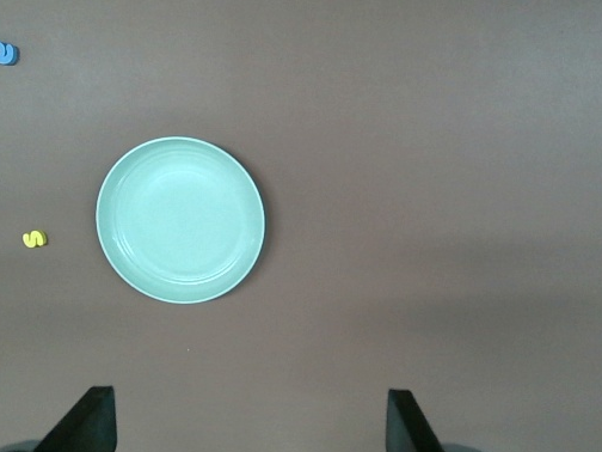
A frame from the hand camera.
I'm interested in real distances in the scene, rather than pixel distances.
Estimate the distance that separates point <429, 13> and point <499, 202>. A rough figure will do. Write numbers in words.
Nine inches.

Estimate the distance that separates point <536, 417> and point <453, 26>. A rough figure will do. Write numbers in words.
Twenty inches.

Estimate the distance that separates point <41, 154> and point <38, 273>. A rough figure will do. Write numbers in words.
Six inches.

What distance is point <453, 26> from the camera at? A rough figure will do. Write numbers in words.
Twenty-one inches.

Find the depth of point <41, 154>. A rough figure will do. Write numbers in words.
Twenty-two inches.

Point <429, 13> or point <536, 417>: which one is farther away from the camera?
Point <536, 417>.

Does point <63, 217> sit beyond the 12 inches mark from the camera? (Y/N)
Y.

How far is point <38, 273> from me, looking through this camera? A rough figure will do. Write numbers in words.
Twenty-three inches.

